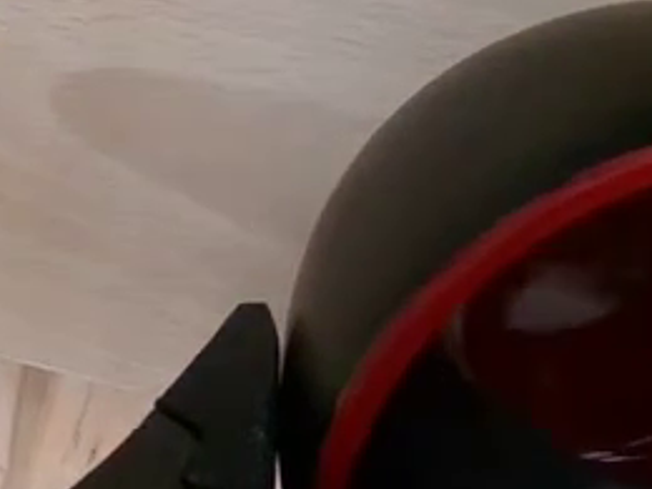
Depth of the spot at 48,241 from the viewer (centimetres)? 18.0 cm
What is the direct line distance between the spot at 550,465 and the spot at 174,362 (centimetres)? 12.4 cm
From the camera's viewpoint, is the spot at 527,384 closer in than the spot at 404,61? Yep
How far is the spot at 527,384 to the spot at 297,81 (centimetres)? 8.5 cm
Between the spot at 48,241 and the spot at 404,61, how far is it (centimetres)? 9.1 cm
Depth of the spot at 643,292 from the viewer (centimetres)? 13.7 cm
